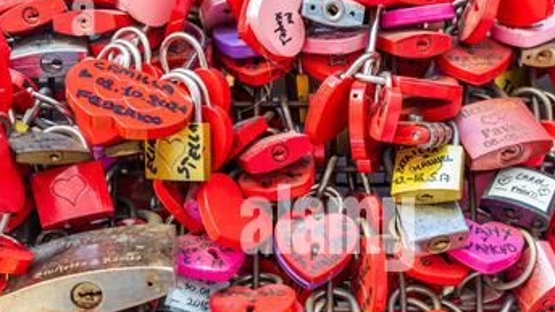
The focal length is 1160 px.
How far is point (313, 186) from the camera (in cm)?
63.5
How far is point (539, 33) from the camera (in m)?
0.633
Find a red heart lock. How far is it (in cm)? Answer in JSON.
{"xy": [125, 102], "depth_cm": 56.7}
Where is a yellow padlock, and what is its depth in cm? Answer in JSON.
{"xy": [183, 144], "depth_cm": 59.2}
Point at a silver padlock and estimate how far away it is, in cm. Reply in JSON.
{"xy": [525, 196], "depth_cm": 61.0}
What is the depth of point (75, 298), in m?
0.551
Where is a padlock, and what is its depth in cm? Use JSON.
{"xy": [92, 275], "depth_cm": 54.7}
